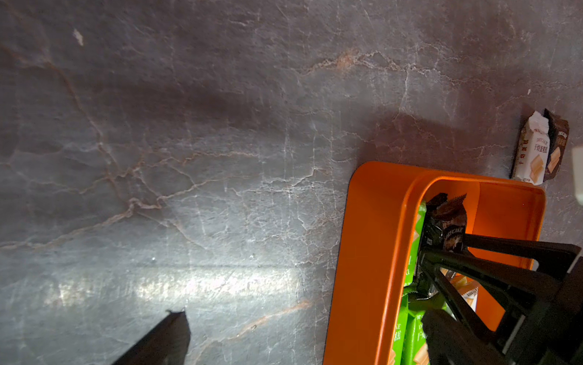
In this photo, does pixel x=233, y=75 lie less than 6.1 centimetres from the point the shot was taken from?
no

How far from the camera would you say pixel x=96, y=188 is?
roughly 13 centimetres

Which has the larger distance to the camera, pixel x=569, y=72 or pixel x=27, y=17?
pixel x=569, y=72

Is pixel x=53, y=64 located more distant from the camera compared to pixel x=250, y=279?
no

distance from camera to pixel x=532, y=227?
roughly 22 centimetres

Not the pixel distance, the real one: how far is pixel x=233, y=75 from pixel x=532, y=227?
roughly 29 centimetres

Quick check: how far is pixel x=569, y=72 from pixel x=250, y=279?
roughly 49 centimetres

